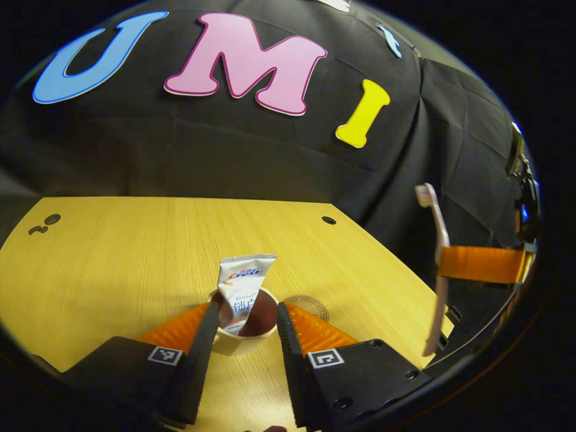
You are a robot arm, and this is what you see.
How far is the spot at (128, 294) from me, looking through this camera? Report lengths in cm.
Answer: 18.8 centimeters.
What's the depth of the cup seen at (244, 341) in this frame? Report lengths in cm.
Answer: 13.7 centimeters.
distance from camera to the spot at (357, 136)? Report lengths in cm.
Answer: 58.5 centimeters.
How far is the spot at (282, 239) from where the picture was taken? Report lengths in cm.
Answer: 47.1 centimeters.
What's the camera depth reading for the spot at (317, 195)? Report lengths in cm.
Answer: 71.3 centimeters.
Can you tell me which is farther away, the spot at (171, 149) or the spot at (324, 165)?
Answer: The spot at (324, 165).
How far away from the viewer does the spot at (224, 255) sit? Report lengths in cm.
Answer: 35.4 centimeters.
